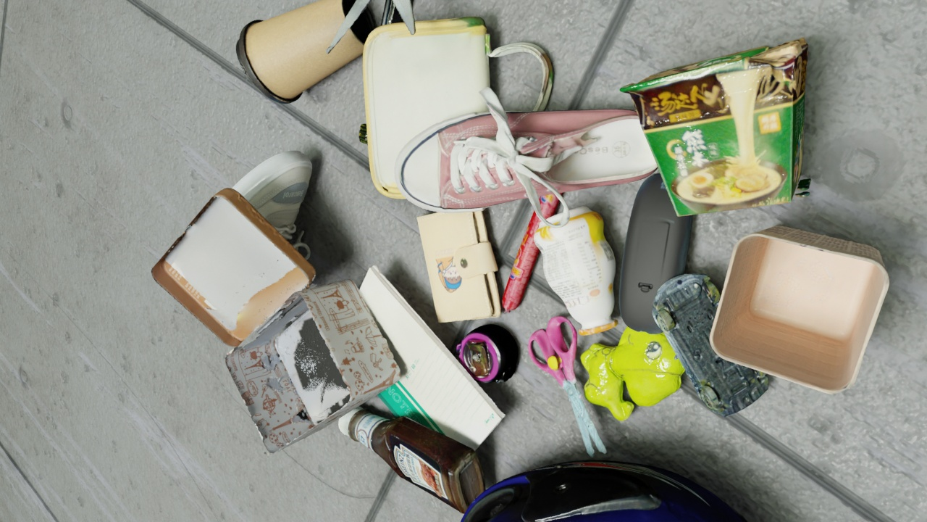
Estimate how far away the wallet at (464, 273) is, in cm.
67.6
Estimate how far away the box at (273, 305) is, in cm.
72.6
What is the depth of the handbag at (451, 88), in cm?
63.8
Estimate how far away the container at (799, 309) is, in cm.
47.1
